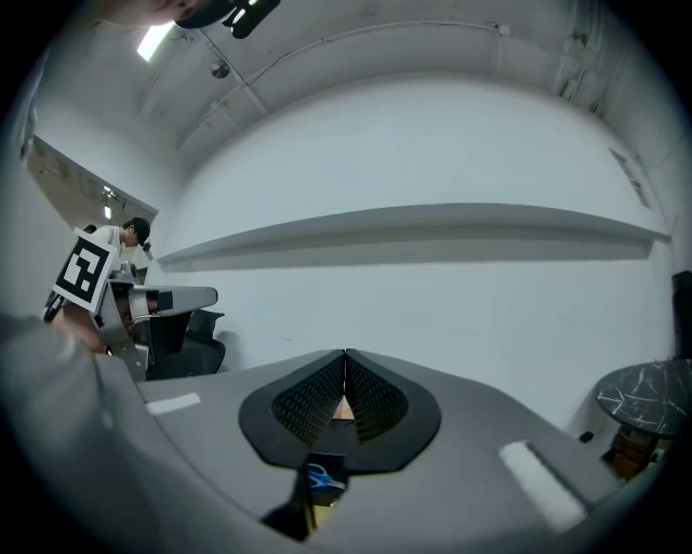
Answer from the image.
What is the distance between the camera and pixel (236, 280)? 35.4 inches.
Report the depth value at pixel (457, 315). 20.7 inches.
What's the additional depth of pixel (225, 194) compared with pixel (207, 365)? 17.6 inches.
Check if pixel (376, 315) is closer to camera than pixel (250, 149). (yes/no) Yes.
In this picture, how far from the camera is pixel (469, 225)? 23.0 inches.
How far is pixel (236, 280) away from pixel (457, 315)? 45.7 inches.
